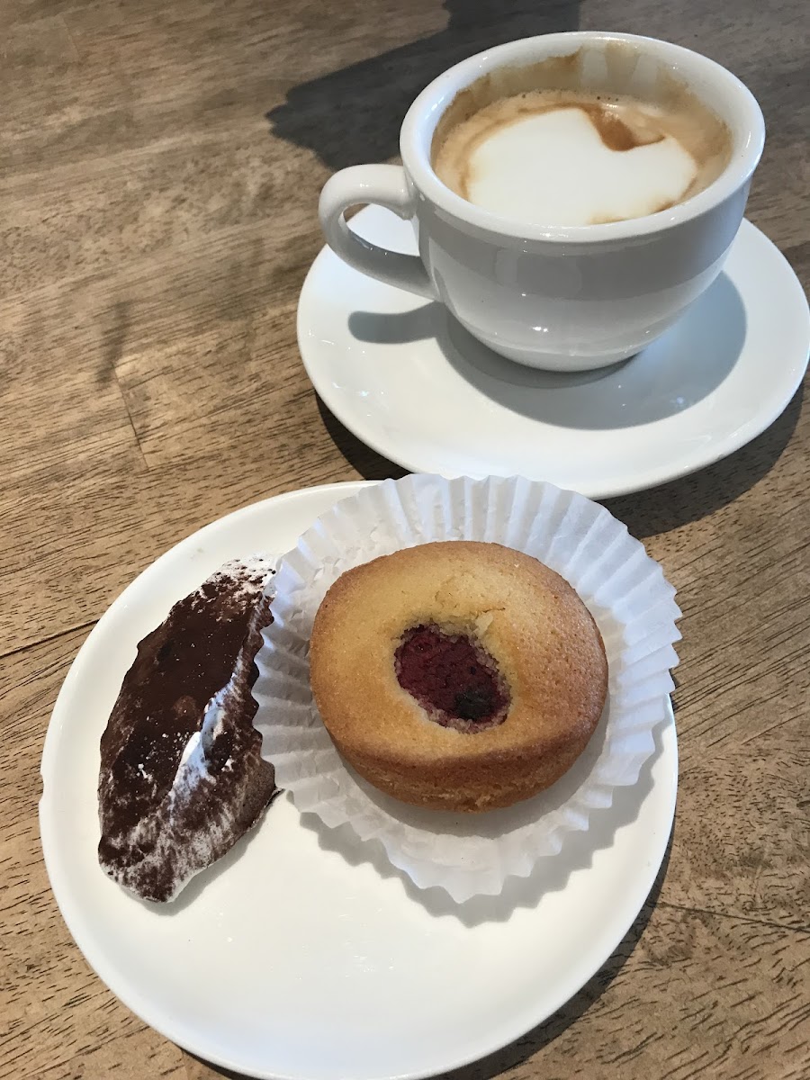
* **measured depth of the paper cupcake liner:** 305 millimeters
* **spatial distance the white ceramic cup at (x=553, y=264) to the golden brown cake at (x=457, y=673):** 105 millimeters
* **the spot at (x=412, y=583)–the paper cupcake liner at (x=526, y=530) distance:** 41 millimeters
* **lens-to-golden brown cake at (x=457, y=673) distance:** 272 millimeters
* **measured distance the cappuccino in cup at (x=562, y=193) to the spot at (x=652, y=624):** 124 millimeters
